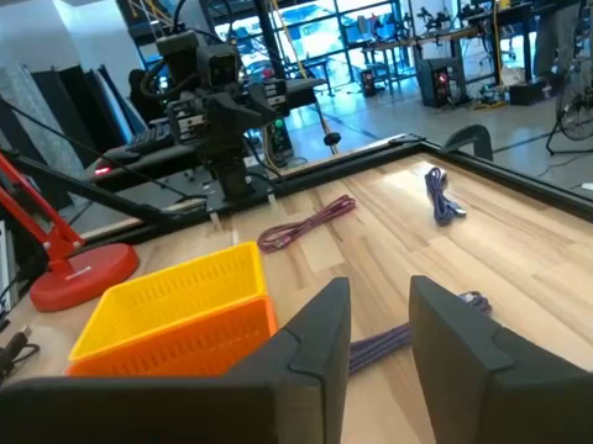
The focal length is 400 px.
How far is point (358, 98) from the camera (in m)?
5.936
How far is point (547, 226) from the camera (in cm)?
44.1
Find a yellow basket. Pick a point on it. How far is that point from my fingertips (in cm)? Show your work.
Where the fingertips would meet: pixel (383, 292), depth ≈ 10.9 cm
Yellow basket: pixel (180, 321), depth ≈ 30.4 cm
Forward = object depth − fingertip depth = 30.4 − 10.9 = 19.5 cm
Right of the fingertips ≈ -13.5 cm
Down from the fingertips ≈ 5.5 cm
Straight-line distance = √(forward² + right² + down²) = √(19.5² + (-13.5)² + 5.5²) = 24.3 cm
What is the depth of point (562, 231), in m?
0.427
